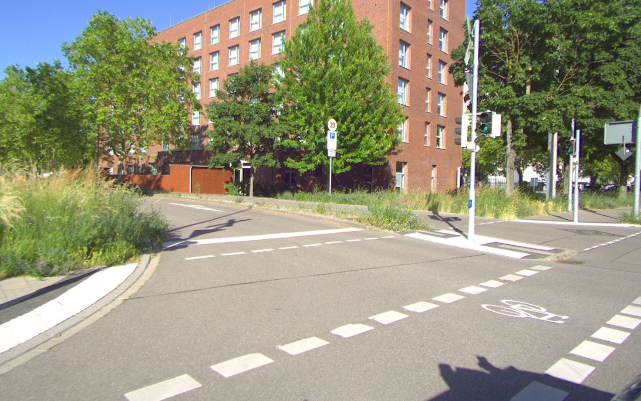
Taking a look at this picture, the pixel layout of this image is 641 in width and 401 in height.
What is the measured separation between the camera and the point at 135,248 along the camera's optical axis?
7.26m

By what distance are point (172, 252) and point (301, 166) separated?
67.6 feet

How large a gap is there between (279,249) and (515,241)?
6.45 m

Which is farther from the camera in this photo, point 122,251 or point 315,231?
point 315,231

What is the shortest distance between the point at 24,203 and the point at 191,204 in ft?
33.1

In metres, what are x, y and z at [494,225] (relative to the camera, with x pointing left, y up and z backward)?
(-5.51, -0.75, -14.43)

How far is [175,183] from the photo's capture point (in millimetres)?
31856

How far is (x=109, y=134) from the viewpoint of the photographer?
35.7m

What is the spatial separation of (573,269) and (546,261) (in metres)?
0.83

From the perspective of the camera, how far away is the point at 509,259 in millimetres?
9050

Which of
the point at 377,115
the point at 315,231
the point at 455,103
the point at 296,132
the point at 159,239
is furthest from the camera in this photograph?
the point at 455,103

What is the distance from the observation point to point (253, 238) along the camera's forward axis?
9.54 metres

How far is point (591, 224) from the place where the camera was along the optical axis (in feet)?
52.9

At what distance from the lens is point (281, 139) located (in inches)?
1057

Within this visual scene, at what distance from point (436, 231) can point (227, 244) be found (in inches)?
245

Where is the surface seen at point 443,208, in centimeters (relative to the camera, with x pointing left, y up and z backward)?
(-494, -28, -1820)

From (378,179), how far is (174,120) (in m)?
17.6

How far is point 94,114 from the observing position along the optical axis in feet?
112

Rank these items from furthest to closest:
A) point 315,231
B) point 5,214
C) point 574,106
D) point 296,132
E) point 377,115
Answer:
point 296,132
point 377,115
point 574,106
point 315,231
point 5,214

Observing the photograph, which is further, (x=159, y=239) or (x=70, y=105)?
(x=70, y=105)

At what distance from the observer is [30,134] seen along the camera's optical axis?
1730 inches

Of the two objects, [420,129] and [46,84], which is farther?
[420,129]

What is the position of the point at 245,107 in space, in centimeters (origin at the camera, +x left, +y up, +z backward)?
(476, 567, -2702)
